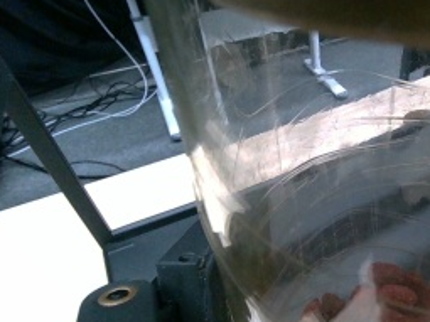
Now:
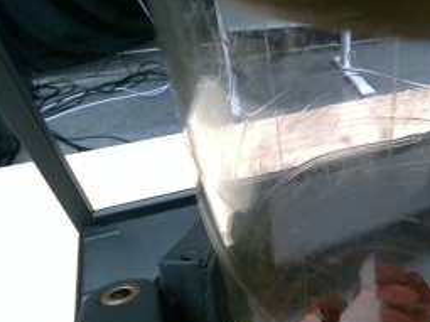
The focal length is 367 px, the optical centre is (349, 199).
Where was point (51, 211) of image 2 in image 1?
[74, 235]
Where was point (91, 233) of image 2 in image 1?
[113, 248]
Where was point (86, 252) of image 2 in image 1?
[112, 262]
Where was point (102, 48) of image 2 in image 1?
[68, 73]
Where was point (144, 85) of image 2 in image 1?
[115, 106]
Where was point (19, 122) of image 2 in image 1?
[55, 169]
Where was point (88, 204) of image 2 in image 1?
[107, 226]
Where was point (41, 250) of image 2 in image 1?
[73, 266]
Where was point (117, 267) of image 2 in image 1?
[138, 271]
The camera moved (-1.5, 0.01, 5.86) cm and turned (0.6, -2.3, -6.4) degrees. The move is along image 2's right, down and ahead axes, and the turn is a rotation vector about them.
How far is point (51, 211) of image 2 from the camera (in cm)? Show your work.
Match in image 1: (74, 235)
Lens distortion: small
Without the rotation = (74, 235) rotated by (-0.6, 2.3, 6.4) degrees = (94, 209)
Shift in x = 94 − 51 = 43 px
Pixels from centre = 94 − 349 = -255 px
Depth = (focal length × move right − pixels from centre × move ahead) / shift = (367 × (-1.5) − (-255) × 5.86) / 43 = (-550.5 − (-1494.3)) / 43 = 943.8 / 43 = 21.9 cm
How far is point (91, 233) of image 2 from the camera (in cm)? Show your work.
Match in image 1: (113, 248)
Lens distortion: small
Without the rotation = (113, 248) rotated by (-0.6, 2.3, 6.4) degrees = (129, 225)
Shift in x = 129 − 91 = 38 px
Pixels from centre = 129 − 349 = -220 px
Depth = (focal length × move right − pixels from centre × move ahead) / shift = (367 × (-1.5) − (-220) × 5.86) / 38 = (-550.5 − (-1289.2)) / 38 = 738.7 / 38 = 19.4 cm
